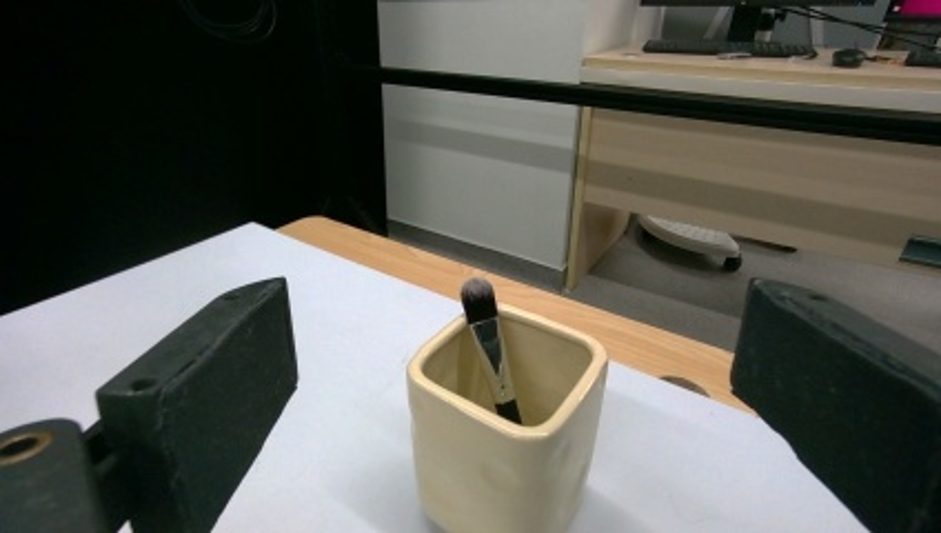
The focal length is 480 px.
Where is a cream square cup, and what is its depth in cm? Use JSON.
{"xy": [500, 471], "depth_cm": 20.5}
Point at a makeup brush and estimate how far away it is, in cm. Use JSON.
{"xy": [478, 298], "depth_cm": 26.0}
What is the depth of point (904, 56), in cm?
115.1
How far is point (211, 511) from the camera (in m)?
0.07
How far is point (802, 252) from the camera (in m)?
1.86
